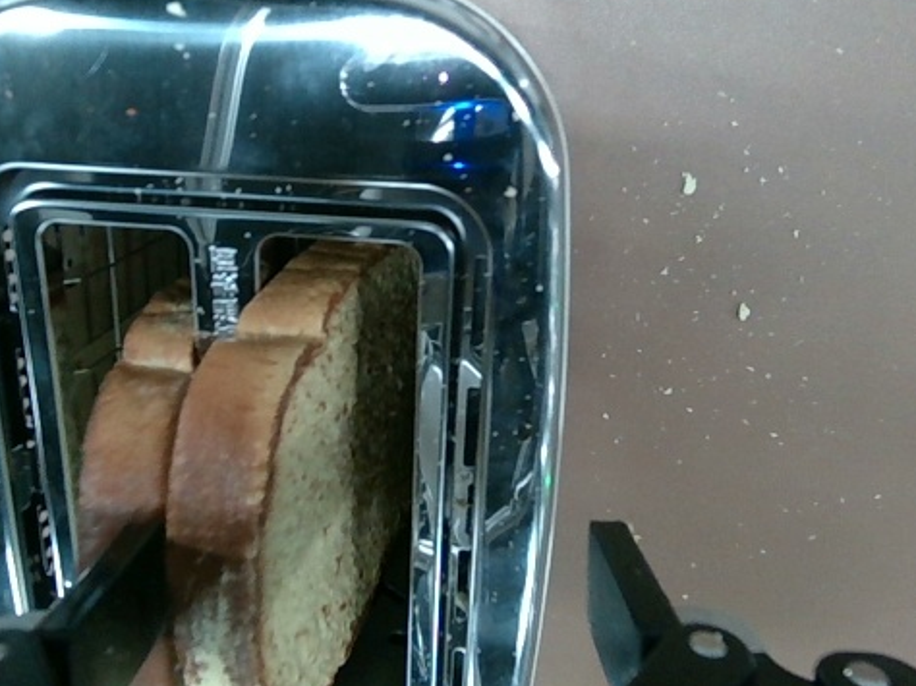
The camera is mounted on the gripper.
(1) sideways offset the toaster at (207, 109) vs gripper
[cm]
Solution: left: 3.5
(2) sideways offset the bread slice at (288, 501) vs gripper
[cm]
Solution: left: 1.7
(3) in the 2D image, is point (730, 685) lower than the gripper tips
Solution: yes
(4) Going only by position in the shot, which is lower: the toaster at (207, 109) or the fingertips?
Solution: the fingertips
